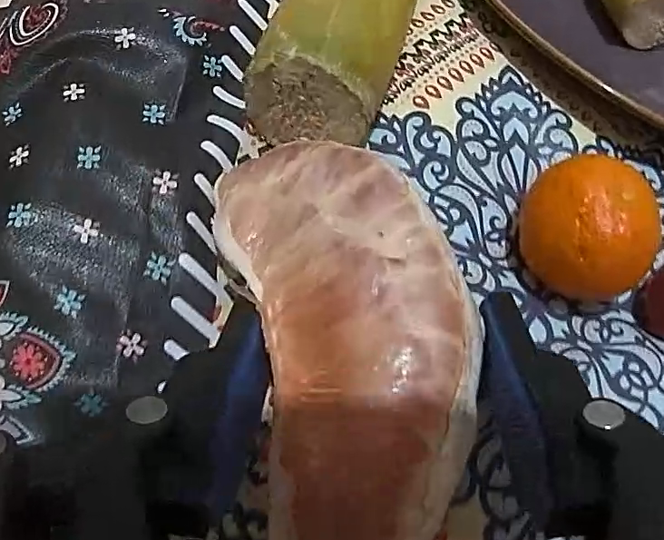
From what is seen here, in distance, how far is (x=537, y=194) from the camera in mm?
124

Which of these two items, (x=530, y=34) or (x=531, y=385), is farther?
(x=530, y=34)

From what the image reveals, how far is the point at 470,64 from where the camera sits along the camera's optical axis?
155 mm

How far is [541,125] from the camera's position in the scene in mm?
150

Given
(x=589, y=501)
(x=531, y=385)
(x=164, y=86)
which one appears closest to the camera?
(x=589, y=501)

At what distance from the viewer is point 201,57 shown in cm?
13.8

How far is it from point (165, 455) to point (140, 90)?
0.093 metres

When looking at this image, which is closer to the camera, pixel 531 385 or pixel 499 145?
pixel 531 385

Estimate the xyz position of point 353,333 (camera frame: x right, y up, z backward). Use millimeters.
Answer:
(4, -12, -103)

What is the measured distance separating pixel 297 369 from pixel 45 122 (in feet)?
0.280

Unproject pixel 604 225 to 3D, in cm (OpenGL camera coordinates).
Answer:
(6.1, 0.8, -11.4)

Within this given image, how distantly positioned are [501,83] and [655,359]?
0.300 ft

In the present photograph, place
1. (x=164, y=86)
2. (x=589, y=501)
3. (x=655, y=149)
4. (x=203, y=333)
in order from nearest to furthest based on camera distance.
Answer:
(x=589, y=501) < (x=203, y=333) < (x=164, y=86) < (x=655, y=149)

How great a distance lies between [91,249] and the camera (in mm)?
112

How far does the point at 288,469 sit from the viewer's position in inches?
3.86

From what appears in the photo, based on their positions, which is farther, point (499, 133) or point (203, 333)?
point (499, 133)

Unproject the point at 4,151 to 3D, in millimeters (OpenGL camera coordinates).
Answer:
(-83, 26, -120)

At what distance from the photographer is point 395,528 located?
9.5cm

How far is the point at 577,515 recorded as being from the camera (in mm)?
66

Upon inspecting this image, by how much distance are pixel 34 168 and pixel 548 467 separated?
4.73 inches

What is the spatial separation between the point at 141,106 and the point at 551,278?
0.354 ft

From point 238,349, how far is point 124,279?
3.0 cm

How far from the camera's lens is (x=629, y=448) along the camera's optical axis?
0.228 feet
